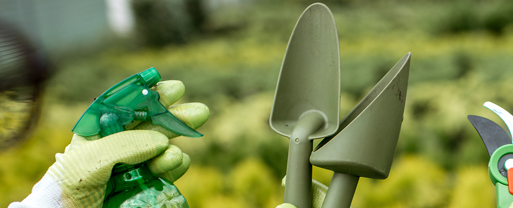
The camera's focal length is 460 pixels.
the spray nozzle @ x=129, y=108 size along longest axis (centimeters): 10.0
